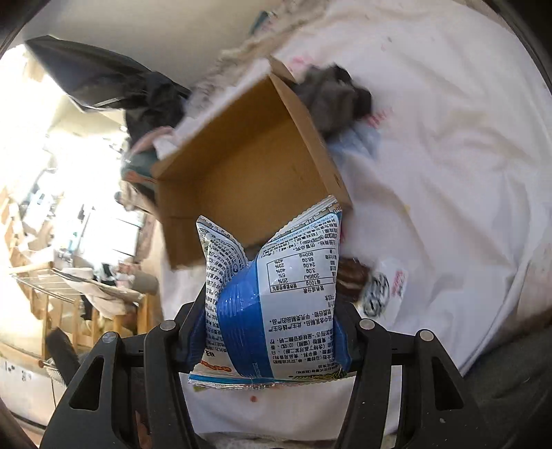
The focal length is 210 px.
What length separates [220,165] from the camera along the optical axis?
385 millimetres

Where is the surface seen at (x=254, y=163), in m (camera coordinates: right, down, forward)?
(-0.022, -0.110, 0.341)

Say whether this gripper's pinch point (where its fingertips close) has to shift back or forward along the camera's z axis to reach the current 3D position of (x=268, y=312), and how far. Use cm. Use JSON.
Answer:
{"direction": "back", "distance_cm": 4.8}

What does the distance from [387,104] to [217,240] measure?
1.028 feet

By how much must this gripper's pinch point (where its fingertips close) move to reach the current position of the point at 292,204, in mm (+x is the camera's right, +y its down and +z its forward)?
(35, -72, 172)

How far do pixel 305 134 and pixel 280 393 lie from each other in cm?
29.5

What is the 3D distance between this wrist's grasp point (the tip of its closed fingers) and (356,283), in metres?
0.12

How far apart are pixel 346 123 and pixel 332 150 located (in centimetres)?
5.0

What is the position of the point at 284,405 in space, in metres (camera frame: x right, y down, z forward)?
(0.021, 0.216, 0.195)

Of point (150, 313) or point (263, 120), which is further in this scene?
point (150, 313)

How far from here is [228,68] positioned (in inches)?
36.72

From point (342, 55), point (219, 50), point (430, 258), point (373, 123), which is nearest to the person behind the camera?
point (430, 258)

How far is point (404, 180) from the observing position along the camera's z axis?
0.20m

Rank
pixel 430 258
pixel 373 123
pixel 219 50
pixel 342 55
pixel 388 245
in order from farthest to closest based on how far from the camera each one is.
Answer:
pixel 219 50, pixel 342 55, pixel 373 123, pixel 388 245, pixel 430 258

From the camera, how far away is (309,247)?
9.0 centimetres

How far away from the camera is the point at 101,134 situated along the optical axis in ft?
7.85

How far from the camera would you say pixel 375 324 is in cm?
7.3

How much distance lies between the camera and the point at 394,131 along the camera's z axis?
0.23 m

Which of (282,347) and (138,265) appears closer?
(282,347)

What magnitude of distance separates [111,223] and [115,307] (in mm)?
1560

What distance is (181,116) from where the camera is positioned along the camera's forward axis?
2.637 ft

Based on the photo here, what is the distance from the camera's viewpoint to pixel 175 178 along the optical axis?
0.37m

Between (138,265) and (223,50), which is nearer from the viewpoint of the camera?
(223,50)

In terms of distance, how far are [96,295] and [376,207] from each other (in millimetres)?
1658

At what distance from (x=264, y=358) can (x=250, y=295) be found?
0.03 m

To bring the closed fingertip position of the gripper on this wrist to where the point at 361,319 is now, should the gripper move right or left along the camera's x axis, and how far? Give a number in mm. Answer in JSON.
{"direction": "right", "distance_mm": 38}

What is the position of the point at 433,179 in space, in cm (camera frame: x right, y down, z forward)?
(18.5, -5.6, 17.9)
